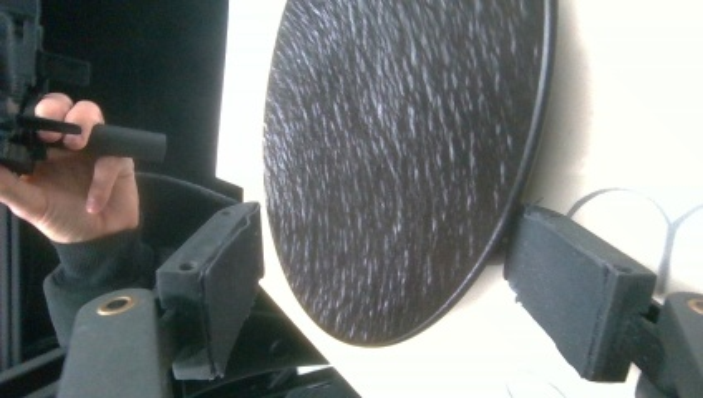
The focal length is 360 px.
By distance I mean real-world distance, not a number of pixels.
What is the distance between the point at [218, 277] and the point at [695, 156], measured point to point?
4.2 inches.
how far apart the point at [179, 354] and the point at [528, 296]
3.1 inches.
How far off is the point at [179, 354] from whoever took this picture?
2.7 inches.
